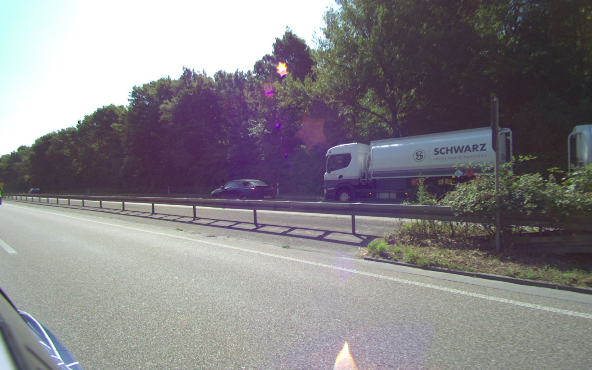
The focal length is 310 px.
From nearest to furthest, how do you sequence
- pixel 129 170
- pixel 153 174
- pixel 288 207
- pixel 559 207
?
pixel 559 207 < pixel 288 207 < pixel 153 174 < pixel 129 170

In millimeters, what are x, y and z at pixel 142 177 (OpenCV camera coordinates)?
(-25957, -1046, 53782)

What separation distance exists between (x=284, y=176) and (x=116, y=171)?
44.6m

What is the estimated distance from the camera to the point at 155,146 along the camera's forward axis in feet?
167

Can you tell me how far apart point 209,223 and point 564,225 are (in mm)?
10415

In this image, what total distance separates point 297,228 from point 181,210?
9.37 meters

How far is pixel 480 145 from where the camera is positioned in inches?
472

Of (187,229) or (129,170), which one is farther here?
(129,170)

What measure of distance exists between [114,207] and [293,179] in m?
15.4

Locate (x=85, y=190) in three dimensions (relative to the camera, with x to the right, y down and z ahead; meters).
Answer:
(-48.58, 1.57, 72.56)

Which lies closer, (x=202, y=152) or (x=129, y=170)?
(x=202, y=152)

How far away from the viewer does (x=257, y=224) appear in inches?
435

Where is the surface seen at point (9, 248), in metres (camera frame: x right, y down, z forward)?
(-7.35, 1.64, 8.02)

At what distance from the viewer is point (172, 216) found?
14812mm

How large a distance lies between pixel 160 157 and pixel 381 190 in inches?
1535

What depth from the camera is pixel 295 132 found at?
31.4 meters

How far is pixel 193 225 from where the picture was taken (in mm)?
12179

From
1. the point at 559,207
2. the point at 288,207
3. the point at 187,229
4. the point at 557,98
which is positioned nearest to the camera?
the point at 559,207

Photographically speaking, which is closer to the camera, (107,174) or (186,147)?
(186,147)

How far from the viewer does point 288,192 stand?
14.8 meters

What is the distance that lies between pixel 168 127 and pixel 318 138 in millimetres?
24877

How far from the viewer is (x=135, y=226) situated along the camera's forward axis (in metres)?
12.2

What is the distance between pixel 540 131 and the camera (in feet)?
35.8
